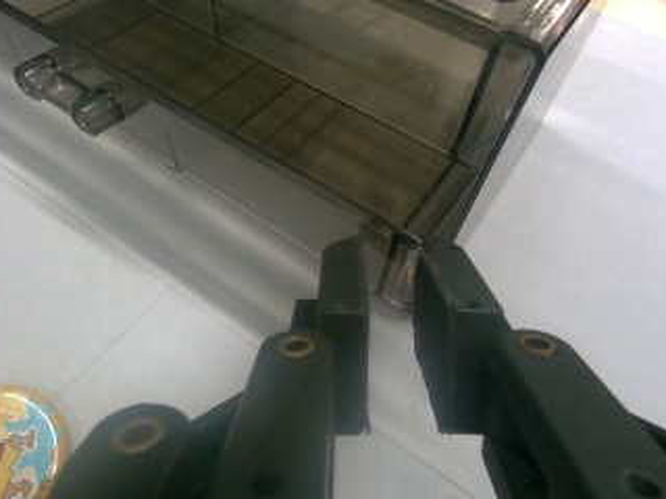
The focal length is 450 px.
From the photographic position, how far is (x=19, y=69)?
123 mm

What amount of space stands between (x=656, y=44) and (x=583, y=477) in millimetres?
314

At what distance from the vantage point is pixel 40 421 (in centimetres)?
13.1

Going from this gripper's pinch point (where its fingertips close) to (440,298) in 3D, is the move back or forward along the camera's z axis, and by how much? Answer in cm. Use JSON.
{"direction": "back", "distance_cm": 3.4}

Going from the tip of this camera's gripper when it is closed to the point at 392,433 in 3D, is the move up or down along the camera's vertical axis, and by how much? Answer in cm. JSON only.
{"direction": "down", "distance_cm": 5.1}

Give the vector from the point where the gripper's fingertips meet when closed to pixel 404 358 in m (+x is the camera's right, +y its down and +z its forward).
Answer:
(0.012, 0.031, 0.041)

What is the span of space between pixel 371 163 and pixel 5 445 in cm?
15.1

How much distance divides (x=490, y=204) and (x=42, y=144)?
0.629ft

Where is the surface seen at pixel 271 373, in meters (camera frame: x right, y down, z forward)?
(-0.009, 0.018, 0.065)

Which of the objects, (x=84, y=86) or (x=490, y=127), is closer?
(x=490, y=127)

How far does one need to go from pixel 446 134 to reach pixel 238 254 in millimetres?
100

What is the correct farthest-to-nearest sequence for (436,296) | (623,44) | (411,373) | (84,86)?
(623,44), (411,373), (84,86), (436,296)

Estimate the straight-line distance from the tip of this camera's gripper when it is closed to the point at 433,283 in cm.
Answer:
3.0

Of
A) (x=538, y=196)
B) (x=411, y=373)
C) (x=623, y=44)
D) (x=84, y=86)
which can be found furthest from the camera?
(x=623, y=44)

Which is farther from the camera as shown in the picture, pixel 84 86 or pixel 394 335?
pixel 394 335

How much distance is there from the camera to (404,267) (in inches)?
3.71

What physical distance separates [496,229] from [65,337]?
162 mm

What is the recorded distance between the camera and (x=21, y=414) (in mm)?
131

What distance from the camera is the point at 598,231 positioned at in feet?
0.605

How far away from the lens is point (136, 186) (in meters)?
0.186

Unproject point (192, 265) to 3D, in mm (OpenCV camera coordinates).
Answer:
(-51, 6, 167)

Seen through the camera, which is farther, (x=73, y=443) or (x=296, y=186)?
(x=73, y=443)

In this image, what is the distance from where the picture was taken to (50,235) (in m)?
0.171

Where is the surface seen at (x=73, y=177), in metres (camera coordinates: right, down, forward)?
(-0.105, -0.029, 0.187)

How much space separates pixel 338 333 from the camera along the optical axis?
2.89 inches

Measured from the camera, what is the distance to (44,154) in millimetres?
192
